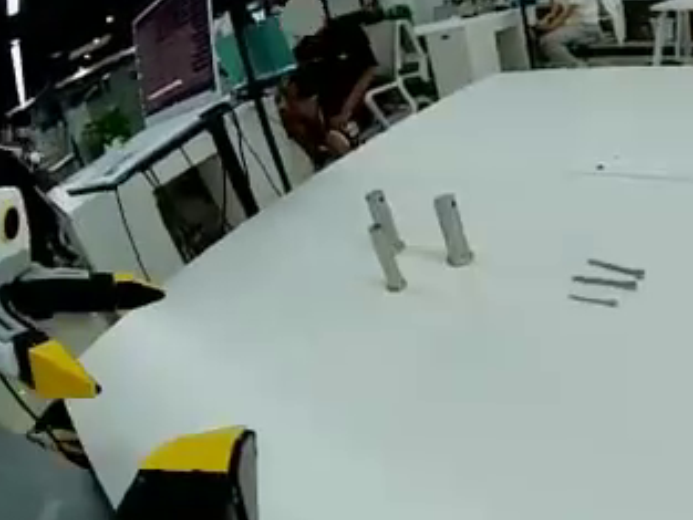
Does the camera see the surface at (109,242) at a greater distance than the surface at (687,257)? Return JSON.
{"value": true}
What's the depth to the surface at (605,91) in mm? Return JSON.
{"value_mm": 733}
Judging from the image, how far is the surface at (532,445) from the surface at (687,257) in mm? Return JSON.
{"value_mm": 210}
